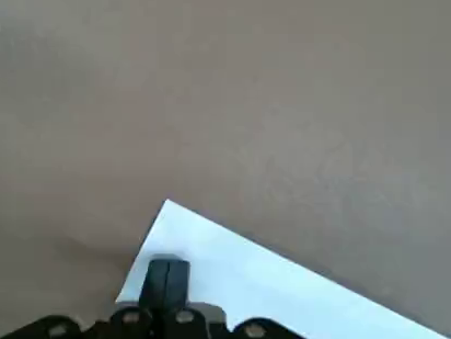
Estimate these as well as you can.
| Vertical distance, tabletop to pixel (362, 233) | 0.0 centimeters |
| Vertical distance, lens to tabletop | 15.3 centimeters |
